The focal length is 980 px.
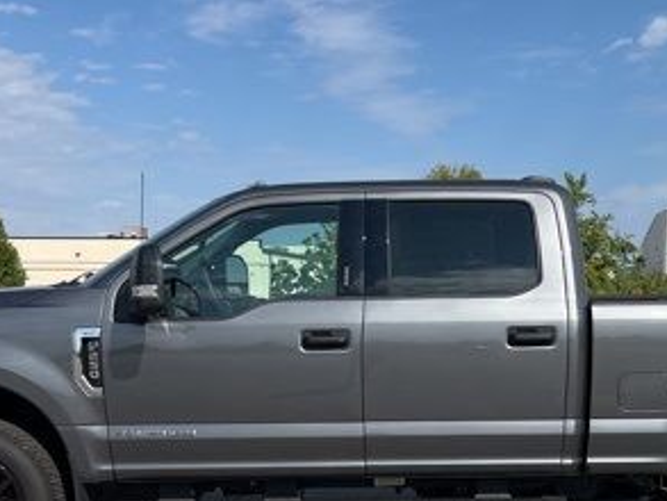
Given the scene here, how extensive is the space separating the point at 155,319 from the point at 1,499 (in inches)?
49.2

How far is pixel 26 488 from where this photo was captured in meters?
5.05

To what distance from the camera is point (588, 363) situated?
4.96m

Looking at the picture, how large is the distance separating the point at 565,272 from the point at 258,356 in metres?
1.65

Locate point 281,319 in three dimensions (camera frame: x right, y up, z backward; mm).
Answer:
(-263, -358, -5050)

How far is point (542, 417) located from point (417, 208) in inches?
50.9

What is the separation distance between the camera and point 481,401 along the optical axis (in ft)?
16.3

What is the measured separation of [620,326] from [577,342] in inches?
9.4

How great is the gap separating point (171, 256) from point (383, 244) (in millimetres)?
1099

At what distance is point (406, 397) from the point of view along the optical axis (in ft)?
16.4

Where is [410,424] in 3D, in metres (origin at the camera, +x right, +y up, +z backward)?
(0.40, -0.90, -5.00)

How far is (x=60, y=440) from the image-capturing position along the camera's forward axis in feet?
17.2

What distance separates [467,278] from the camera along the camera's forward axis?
5131 millimetres

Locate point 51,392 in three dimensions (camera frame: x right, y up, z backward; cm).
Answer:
(-143, -73, -509)

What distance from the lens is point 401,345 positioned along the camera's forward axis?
499cm

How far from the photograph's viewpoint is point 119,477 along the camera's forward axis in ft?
16.8

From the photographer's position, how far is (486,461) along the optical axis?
4994 millimetres

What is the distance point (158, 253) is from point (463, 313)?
157 cm
